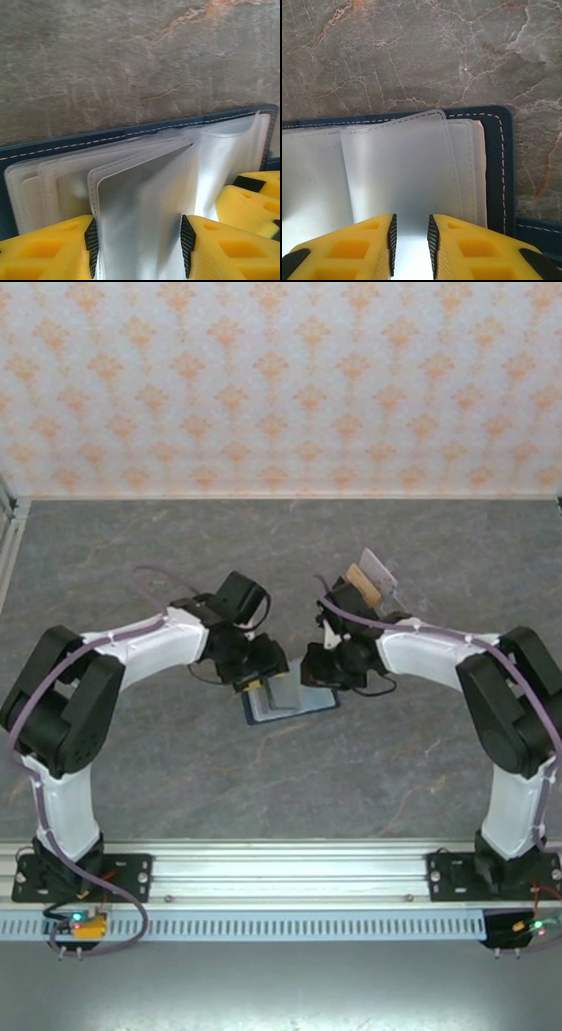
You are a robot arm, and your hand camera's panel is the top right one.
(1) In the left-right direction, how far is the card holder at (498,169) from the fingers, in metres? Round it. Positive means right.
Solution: 0.03
